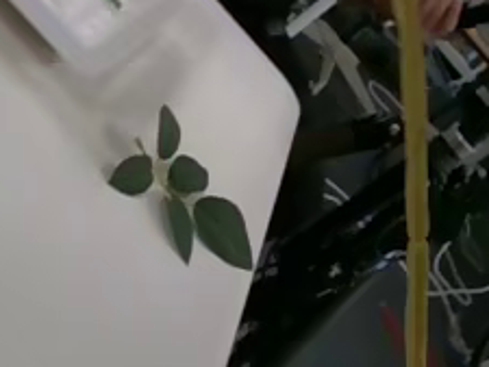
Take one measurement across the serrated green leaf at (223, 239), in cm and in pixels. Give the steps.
Real span ~ 4.9 cm
Opposite edges: (214, 199), (228, 262)
Span in the image = sqrt((228 - 214)**2 + (262 - 199)**2) = 65 px
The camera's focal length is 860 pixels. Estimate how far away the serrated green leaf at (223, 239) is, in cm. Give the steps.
Distance from the camera = focal length * real span / span in the image = 860 * 4.9 / 65 = 64.8 cm
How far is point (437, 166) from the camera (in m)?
1.002
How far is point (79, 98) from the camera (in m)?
0.633
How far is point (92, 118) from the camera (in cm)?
62.8
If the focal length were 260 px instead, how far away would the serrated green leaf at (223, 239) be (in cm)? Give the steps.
Distance from the camera = focal length * real span / span in the image = 260 * 4.9 / 65 = 19.6 cm
